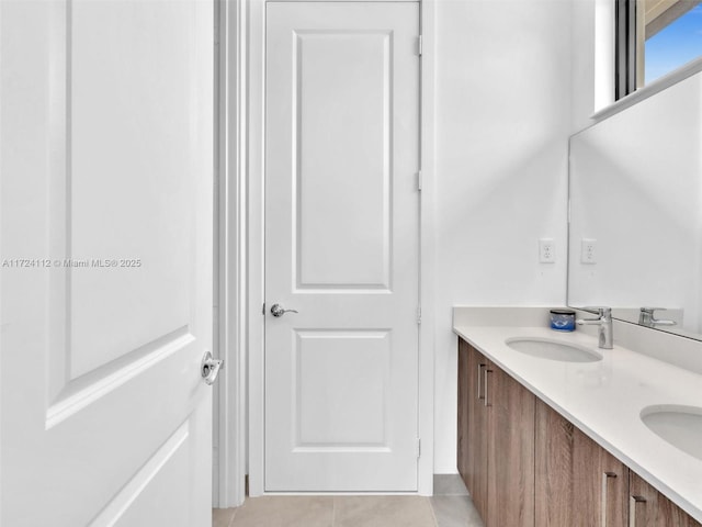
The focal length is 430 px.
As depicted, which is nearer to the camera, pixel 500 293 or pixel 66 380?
pixel 66 380

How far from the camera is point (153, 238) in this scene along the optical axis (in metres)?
0.77

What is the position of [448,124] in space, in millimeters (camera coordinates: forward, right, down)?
(2059, 465, -664)

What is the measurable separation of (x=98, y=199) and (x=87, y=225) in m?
0.04

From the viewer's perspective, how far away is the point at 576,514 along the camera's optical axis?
1.03 metres

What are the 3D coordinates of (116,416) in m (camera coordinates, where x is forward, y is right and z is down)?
(0.64, -0.35, 0.23)

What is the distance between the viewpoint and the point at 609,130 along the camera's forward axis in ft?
5.90

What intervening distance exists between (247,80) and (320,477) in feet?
6.17

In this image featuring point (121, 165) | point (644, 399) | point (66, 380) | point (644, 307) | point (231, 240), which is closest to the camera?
point (66, 380)

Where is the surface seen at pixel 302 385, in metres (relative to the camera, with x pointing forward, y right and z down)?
(2.04, -0.23, 0.58)

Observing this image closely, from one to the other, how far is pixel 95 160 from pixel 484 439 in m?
1.63

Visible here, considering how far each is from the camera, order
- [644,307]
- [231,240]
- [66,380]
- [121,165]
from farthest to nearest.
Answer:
[231,240] > [644,307] > [121,165] > [66,380]

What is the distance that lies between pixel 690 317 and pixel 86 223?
1685 mm

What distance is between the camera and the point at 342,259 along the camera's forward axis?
203 cm

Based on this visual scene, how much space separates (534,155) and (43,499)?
216 centimetres

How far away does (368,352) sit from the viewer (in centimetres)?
204

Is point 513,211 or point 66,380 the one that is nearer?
point 66,380

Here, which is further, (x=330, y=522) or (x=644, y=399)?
(x=330, y=522)

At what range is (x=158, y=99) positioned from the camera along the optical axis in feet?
2.55

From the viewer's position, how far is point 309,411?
6.66 ft

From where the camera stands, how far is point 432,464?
2.03 m

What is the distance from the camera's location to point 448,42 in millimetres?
2057

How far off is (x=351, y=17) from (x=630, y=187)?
142cm
